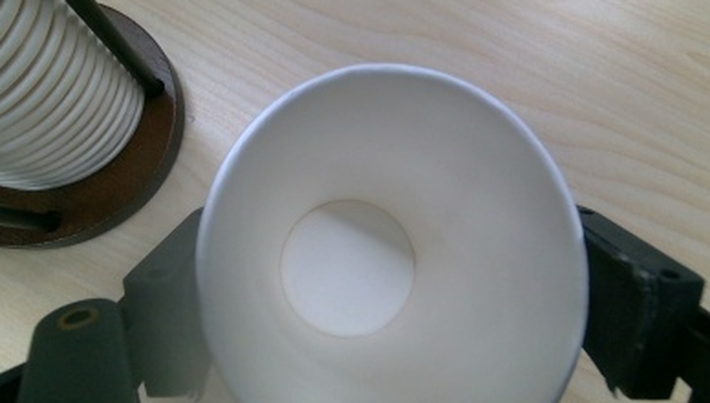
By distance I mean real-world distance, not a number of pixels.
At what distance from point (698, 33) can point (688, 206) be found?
90 mm

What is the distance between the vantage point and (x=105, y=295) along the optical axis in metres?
0.153

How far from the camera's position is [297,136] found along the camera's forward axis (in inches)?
3.25

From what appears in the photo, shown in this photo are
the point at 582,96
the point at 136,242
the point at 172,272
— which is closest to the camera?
the point at 172,272

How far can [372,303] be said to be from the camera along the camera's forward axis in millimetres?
130

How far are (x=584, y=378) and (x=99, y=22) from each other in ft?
0.690

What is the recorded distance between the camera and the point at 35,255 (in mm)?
155

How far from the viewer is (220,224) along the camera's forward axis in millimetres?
69

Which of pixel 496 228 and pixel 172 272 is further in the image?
pixel 496 228

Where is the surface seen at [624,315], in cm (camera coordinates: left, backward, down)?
(-4.6, -6.7, 1.9)

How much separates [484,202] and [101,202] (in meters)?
0.138

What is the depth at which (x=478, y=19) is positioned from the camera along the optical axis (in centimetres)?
19.0

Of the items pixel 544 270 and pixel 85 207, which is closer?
pixel 544 270

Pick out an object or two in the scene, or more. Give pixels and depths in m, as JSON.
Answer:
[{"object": "single cup", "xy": [390, 244], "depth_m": 0.134}]

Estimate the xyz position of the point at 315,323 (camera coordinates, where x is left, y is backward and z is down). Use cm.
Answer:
(1.2, -12.5, 3.8)

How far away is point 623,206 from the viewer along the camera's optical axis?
174 millimetres

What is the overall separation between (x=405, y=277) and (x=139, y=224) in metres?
0.108

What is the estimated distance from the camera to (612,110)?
184 mm
